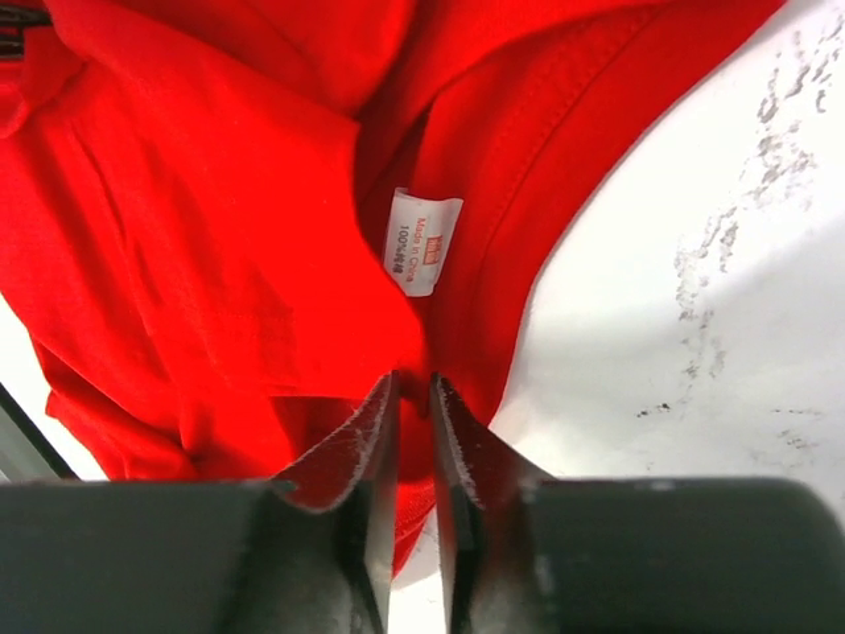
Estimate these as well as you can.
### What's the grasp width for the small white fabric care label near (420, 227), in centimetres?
1.6cm.

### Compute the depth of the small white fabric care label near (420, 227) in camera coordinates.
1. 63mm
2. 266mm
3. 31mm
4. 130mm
4

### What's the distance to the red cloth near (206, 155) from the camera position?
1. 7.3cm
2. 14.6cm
2

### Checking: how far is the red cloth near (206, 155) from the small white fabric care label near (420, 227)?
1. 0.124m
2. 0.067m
2

